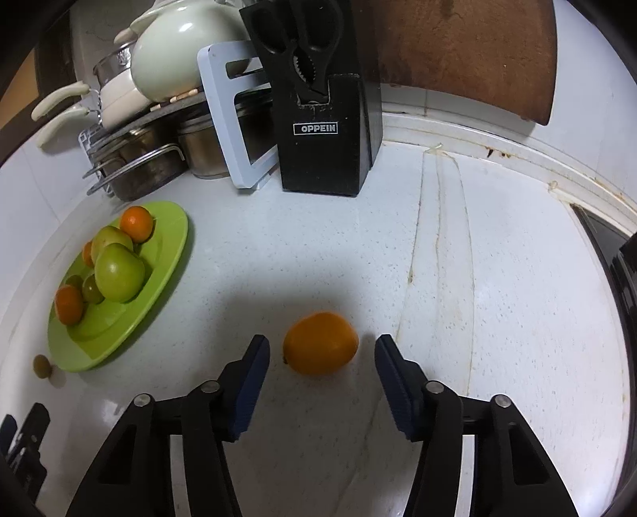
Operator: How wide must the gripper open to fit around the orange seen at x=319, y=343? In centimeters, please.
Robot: 3.6
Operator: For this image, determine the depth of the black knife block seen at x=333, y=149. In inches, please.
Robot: 7.9
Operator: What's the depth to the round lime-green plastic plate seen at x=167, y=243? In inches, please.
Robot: 7.7
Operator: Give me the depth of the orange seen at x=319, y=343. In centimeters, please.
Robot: 11.1
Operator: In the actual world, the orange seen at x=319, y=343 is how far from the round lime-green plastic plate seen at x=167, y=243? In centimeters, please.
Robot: 17.9
